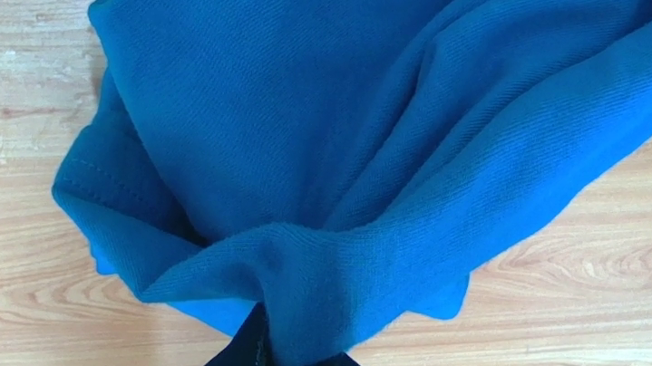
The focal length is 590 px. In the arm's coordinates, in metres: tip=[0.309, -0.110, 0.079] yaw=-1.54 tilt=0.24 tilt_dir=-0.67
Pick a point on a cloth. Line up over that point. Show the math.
Cloth: at (354, 65)
Going straight down, the gripper lands at: (254, 159)
Gap right in the image: about 0.025 m
Gap up in the image: about 0.045 m
Image right, in the arm's axes = (cos(yaw), sin(yaw)) = (cos(-1.54), sin(-1.54)) = (0.031, -1.000)
Image up, in the arm's axes = (-sin(yaw), cos(yaw)) = (1.000, 0.031)
Move = gap right * image right + gap up * image up = 0.025 * (0.031, -1.000) + 0.045 * (1.000, 0.031) = (0.046, -0.024) m
Goal = tip + move = (0.309, -0.110) + (0.046, -0.024) = (0.355, -0.134) m
Distance to move = sqrt(0.046^2 + (-0.024)^2) = 0.052 m
Lined up before the move (within 0.02 m)? 0.052 >= 0.02, so no
